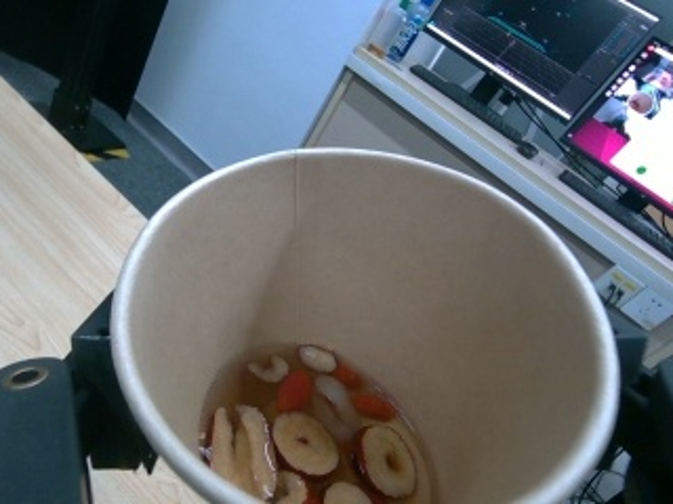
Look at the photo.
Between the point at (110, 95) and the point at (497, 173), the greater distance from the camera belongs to the point at (110, 95).
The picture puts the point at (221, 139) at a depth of 1.63 m.
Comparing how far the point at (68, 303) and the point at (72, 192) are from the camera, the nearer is the point at (68, 303).
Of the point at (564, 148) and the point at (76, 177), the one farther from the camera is the point at (564, 148).
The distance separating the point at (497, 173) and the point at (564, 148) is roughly 0.47 m.
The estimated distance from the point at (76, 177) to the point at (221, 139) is 1.19 m.
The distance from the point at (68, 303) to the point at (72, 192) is 0.16 m.
